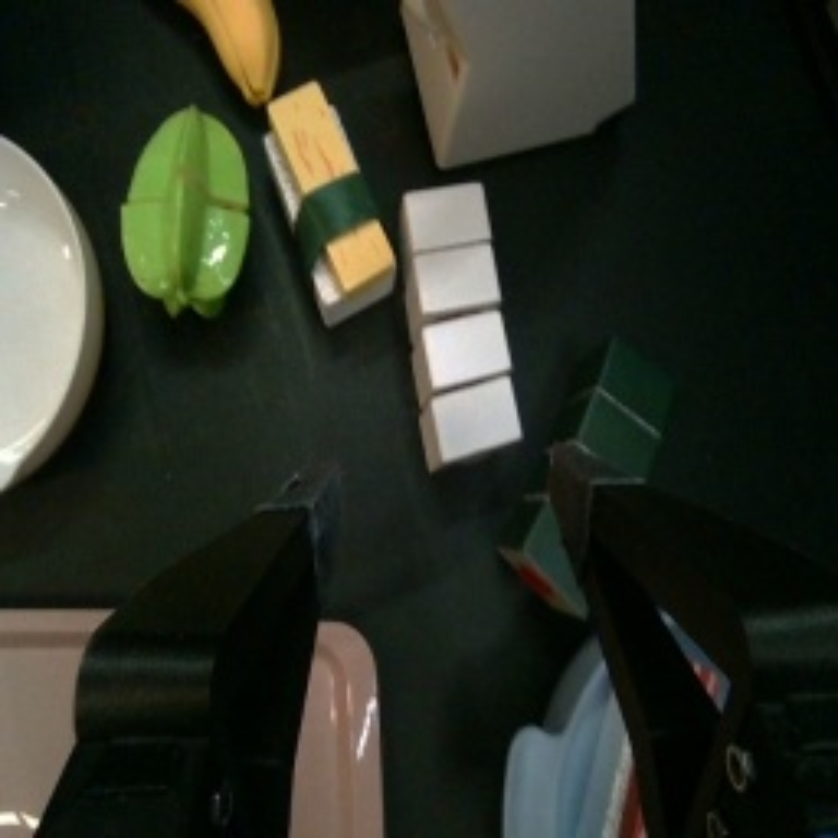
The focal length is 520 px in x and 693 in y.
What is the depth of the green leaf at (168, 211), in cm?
20.0
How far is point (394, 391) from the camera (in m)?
0.242
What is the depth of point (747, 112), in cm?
30.3
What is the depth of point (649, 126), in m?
0.290
